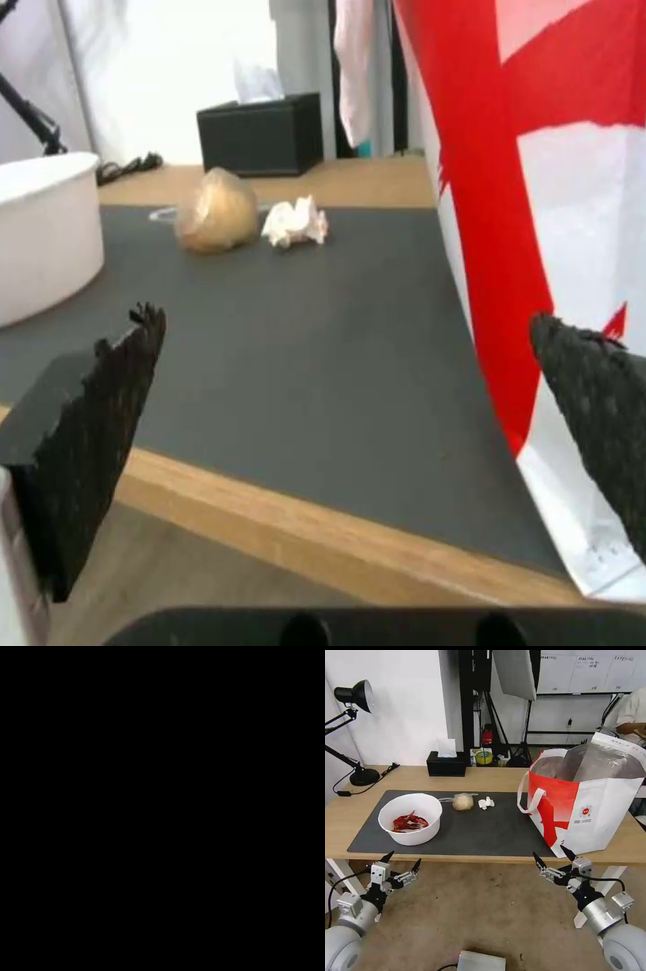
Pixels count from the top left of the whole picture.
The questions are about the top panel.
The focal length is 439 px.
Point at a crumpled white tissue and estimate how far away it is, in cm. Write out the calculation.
Position in the image: (294, 221)
Opposite edges: (262, 227), (327, 218)
Size in the image = sqrt((327 - 262)**2 + (227 - 218)**2) = 66 px
Actual size ~ 7.1 cm
Distance = focal length * actual size / size in the image = 439 * 7.1 / 66 = 47.2 cm
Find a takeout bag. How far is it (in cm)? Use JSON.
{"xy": [596, 178], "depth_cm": 13.5}
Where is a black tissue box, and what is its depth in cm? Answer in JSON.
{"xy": [260, 136], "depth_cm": 76.9}
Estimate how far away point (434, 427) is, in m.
0.25
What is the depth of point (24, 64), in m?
1.06
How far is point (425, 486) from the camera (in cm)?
22.2
